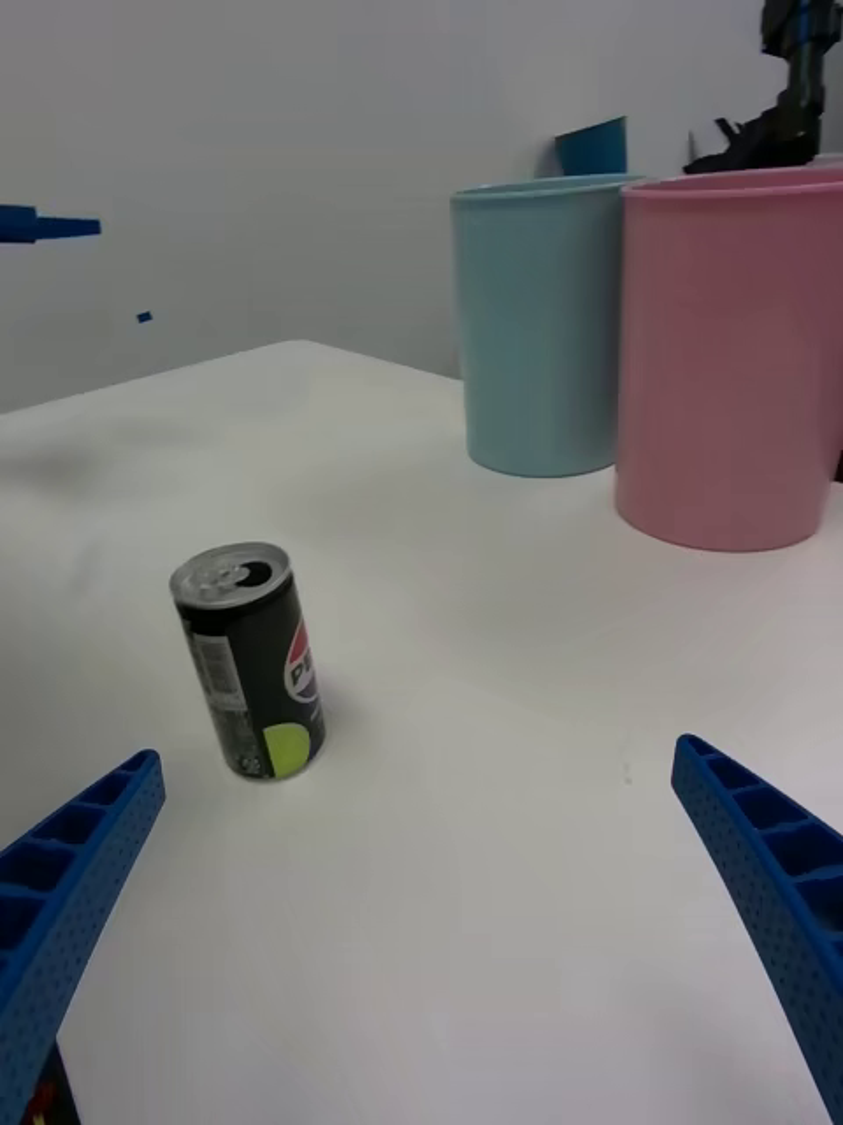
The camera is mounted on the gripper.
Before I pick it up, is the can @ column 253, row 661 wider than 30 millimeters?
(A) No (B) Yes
(B) Yes
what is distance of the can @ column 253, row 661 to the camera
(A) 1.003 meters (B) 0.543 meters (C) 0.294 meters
(C) 0.294 meters
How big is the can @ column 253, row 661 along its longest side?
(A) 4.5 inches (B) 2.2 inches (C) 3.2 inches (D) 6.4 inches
(A) 4.5 inches
